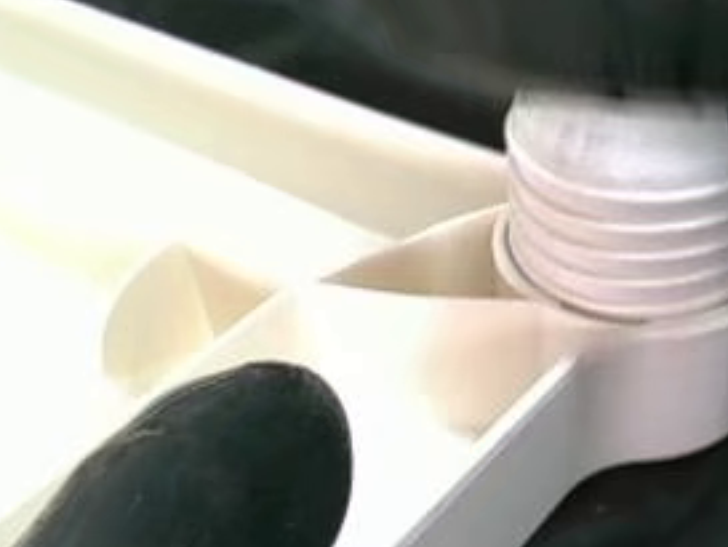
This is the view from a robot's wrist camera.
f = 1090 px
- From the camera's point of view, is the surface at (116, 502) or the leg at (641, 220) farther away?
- the leg at (641, 220)
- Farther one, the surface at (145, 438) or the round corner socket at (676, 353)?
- the round corner socket at (676, 353)
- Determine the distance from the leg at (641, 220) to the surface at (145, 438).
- 10.4 centimeters
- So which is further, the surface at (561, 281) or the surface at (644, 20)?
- the surface at (561, 281)
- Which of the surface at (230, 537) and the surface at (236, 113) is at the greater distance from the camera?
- the surface at (236, 113)
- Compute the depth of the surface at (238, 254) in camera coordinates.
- 23.5 centimeters
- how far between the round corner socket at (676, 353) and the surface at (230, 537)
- 12.8 centimeters
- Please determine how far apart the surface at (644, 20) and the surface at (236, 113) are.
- 15.0 centimeters
